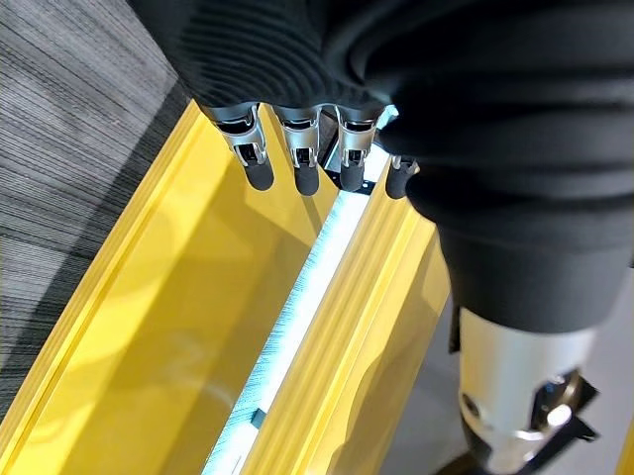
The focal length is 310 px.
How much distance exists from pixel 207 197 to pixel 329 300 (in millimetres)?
358

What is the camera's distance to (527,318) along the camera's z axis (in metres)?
0.06

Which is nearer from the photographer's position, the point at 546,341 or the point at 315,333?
the point at 546,341

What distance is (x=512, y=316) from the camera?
0.06m

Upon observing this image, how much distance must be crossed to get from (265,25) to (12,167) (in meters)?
0.59

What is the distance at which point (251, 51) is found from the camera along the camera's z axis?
7.0 centimetres

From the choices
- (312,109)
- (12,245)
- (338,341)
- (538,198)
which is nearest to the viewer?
(538,198)

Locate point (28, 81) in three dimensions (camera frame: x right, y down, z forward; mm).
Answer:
(-422, -249, 438)

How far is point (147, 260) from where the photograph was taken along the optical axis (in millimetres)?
444

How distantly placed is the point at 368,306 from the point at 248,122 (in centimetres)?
14.4

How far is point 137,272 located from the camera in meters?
0.44

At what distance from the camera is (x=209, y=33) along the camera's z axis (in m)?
0.07

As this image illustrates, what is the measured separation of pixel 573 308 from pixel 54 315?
2.360 ft

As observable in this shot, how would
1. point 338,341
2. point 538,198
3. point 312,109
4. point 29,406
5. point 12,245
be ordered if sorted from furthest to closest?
1. point 12,245
2. point 29,406
3. point 338,341
4. point 312,109
5. point 538,198

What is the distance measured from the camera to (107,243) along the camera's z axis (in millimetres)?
414

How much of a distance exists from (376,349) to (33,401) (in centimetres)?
42.2

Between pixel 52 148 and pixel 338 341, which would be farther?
pixel 52 148

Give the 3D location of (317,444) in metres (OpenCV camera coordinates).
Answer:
(-0.004, 0.127, 0.209)

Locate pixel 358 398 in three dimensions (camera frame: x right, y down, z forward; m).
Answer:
(0.028, 0.115, 0.251)

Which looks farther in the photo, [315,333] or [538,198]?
[315,333]

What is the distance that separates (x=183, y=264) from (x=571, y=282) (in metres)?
0.53

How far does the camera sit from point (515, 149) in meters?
0.05

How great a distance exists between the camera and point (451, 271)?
71mm
